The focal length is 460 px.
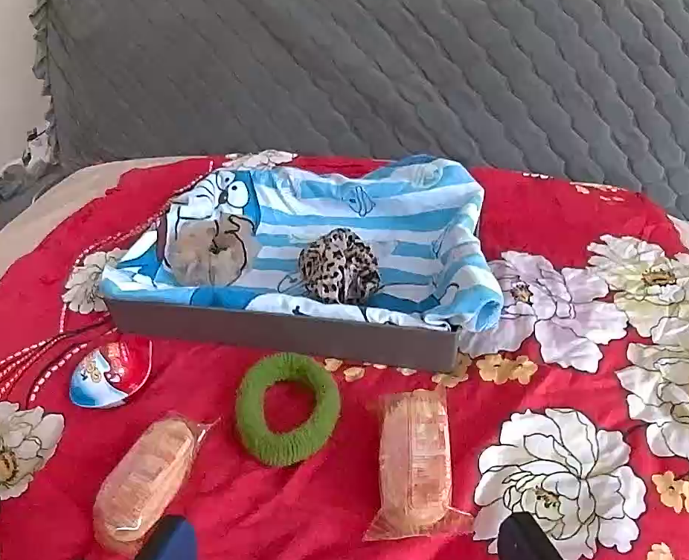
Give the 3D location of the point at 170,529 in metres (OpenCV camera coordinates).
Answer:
(-0.042, 0.056, 0.090)

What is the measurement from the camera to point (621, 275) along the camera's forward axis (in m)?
0.375

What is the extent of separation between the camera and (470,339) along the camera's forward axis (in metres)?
0.329

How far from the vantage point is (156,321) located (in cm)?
35.9

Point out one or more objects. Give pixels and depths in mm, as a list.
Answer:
- beige scrunchie [210,252]: 411 mm
- leopard scrunchie [341,263]: 346 mm
- red-and-blue egg-shaped packet [111,375]: 300 mm
- grey quilted headboard [467,40]: 596 mm
- green scrunchie [289,410]: 286 mm
- grey tray [281,328]: 327 mm

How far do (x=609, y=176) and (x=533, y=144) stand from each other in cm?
13.0

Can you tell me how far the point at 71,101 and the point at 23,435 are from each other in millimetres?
749

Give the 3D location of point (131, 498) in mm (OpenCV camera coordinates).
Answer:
(-122, 116, 214)

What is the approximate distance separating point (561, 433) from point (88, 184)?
784mm

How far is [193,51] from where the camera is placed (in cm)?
68.5

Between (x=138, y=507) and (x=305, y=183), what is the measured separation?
14.89 inches

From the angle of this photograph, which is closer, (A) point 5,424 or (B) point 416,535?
(B) point 416,535

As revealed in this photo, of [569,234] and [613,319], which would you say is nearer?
[613,319]

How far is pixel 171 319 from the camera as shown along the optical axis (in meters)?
0.354

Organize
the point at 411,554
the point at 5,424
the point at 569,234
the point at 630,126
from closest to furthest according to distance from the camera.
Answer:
the point at 411,554 → the point at 5,424 → the point at 569,234 → the point at 630,126

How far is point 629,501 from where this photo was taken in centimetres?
19.9

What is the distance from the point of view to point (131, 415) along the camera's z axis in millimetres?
300

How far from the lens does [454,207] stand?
0.443 meters
